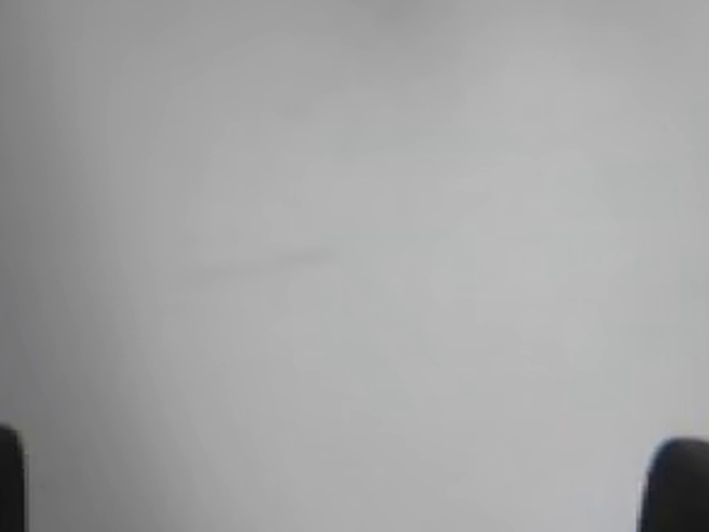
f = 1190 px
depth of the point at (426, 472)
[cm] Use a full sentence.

The distance from the camera to the point at (426, 472) is 24.3 cm.

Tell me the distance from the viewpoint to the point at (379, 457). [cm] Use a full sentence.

Relative to the camera, the point at (379, 457) sits at a depth of 24.2 cm.

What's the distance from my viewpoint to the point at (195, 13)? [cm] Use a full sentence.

The estimated depth of the point at (195, 13) from the camera is 20.9 cm.

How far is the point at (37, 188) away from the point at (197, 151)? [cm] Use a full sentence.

Going straight from the point at (37, 188) to the point at (197, 151) covers 3.1 cm.

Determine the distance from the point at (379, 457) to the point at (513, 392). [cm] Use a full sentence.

The distance of the point at (379, 457) from the point at (513, 392) is about 3.0 cm.

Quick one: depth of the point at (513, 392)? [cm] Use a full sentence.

The point at (513, 392) is at a depth of 23.7 cm.

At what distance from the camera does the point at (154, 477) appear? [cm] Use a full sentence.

From where the picture was taken, the point at (154, 477) is about 24.2 cm away.

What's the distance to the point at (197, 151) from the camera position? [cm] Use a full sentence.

The distance from the camera to the point at (197, 151) is 21.8 cm.

